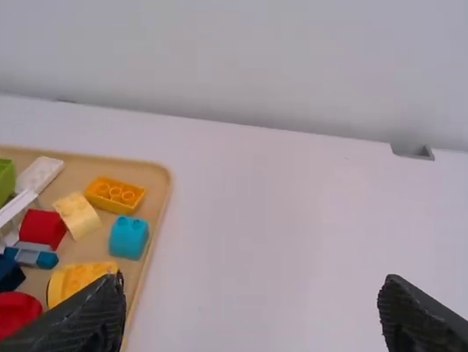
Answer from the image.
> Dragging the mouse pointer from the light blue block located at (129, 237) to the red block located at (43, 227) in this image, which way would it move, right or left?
left
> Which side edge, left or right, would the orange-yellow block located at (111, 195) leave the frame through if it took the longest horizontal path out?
right
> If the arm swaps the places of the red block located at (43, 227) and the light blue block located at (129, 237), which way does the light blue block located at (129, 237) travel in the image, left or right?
left
